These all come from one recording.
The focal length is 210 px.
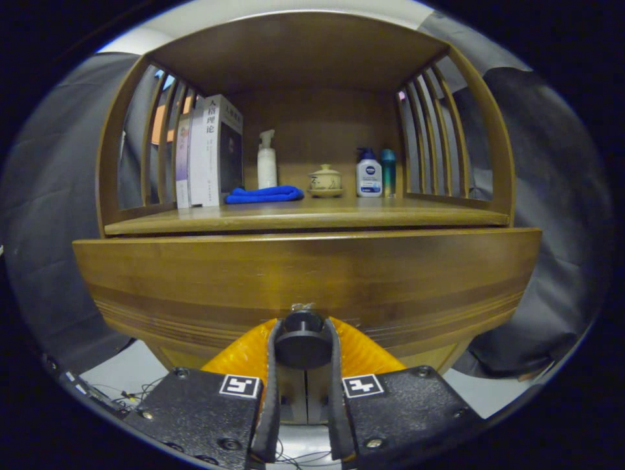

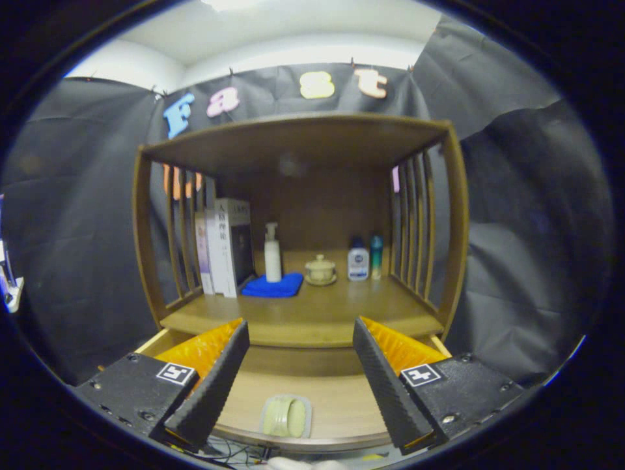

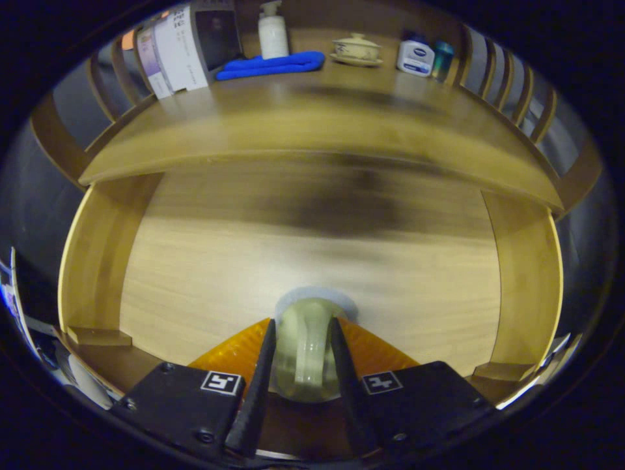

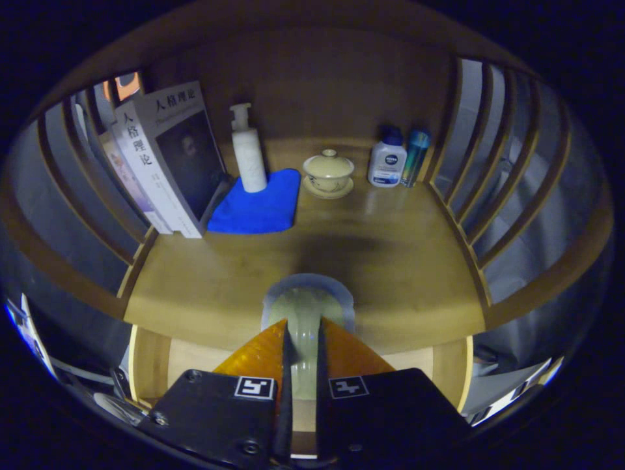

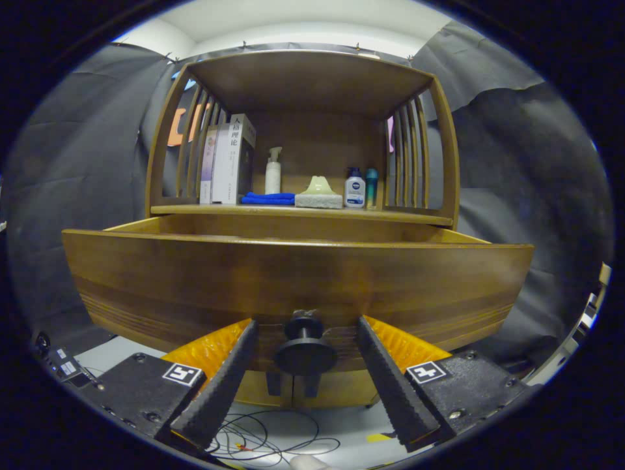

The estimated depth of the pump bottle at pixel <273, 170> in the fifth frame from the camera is 0.571 metres.
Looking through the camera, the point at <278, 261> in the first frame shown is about 0.156 metres away.
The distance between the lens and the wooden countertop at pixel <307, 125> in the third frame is 0.118 metres.
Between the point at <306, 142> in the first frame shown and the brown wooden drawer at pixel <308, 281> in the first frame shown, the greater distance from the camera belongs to the point at <306, 142> in the first frame shown.
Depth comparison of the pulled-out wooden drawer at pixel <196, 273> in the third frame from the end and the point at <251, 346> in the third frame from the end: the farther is the pulled-out wooden drawer at pixel <196, 273> in the third frame from the end.
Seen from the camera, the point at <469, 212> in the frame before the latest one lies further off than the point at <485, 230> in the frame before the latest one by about 0.034 metres.
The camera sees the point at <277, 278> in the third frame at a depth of 0.200 metres.
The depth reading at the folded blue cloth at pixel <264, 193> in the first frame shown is 0.373 metres.
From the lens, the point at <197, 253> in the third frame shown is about 0.209 metres away.
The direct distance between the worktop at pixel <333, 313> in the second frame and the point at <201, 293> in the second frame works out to 0.344 metres.
